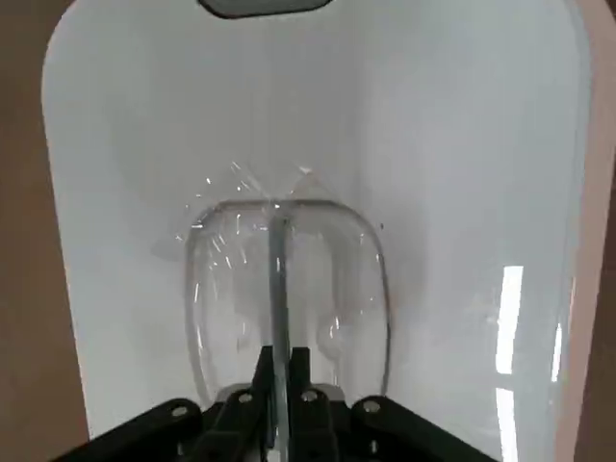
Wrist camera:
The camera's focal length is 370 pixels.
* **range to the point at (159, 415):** 101 mm
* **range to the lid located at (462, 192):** 154 mm
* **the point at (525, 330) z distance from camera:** 160 mm
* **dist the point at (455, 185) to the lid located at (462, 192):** 4 mm
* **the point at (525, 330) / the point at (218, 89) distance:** 169 mm
